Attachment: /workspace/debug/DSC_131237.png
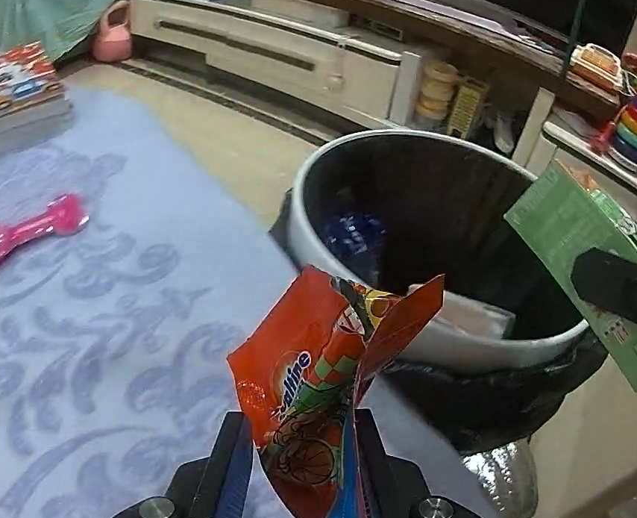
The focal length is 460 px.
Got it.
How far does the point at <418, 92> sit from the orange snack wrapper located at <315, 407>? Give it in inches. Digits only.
48.6
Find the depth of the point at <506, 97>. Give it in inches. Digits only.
49.1
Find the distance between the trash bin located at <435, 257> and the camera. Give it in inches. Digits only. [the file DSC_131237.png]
14.6
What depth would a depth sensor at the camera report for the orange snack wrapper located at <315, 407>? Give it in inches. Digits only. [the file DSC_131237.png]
3.9
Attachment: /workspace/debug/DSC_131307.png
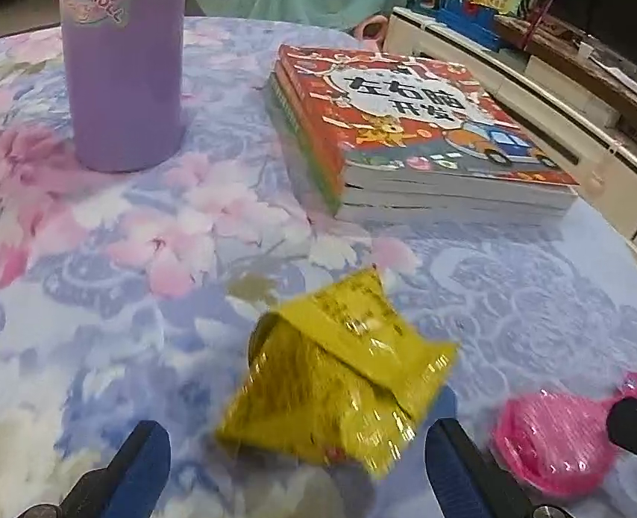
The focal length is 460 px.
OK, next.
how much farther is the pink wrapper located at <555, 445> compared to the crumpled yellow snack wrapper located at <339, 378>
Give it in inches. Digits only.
1.0
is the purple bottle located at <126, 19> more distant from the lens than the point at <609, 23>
No.
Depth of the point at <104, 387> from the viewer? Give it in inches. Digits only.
5.4
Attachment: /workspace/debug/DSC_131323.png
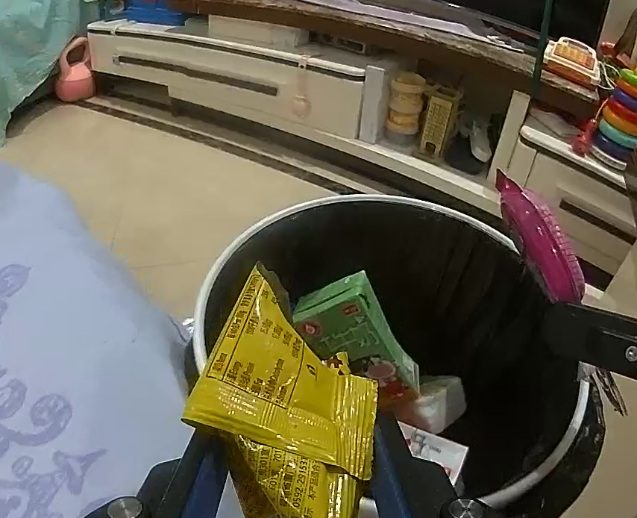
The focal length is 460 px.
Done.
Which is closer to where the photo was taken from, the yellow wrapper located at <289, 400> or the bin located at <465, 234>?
yellow wrapper
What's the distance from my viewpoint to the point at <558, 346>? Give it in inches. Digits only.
5.7
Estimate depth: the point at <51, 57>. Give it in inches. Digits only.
56.1
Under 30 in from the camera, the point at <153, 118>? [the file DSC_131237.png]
Yes.
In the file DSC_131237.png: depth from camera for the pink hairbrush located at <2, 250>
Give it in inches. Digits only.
8.3
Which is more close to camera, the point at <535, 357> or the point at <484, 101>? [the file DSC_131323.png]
point at <535, 357>
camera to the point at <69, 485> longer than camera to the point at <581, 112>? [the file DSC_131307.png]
No.
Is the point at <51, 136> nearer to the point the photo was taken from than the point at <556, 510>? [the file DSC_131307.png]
No.
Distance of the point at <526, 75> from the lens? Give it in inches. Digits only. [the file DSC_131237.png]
38.9
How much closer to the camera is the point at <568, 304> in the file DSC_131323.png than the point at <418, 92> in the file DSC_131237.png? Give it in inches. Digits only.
41.4
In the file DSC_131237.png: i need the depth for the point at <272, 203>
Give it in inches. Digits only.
43.6
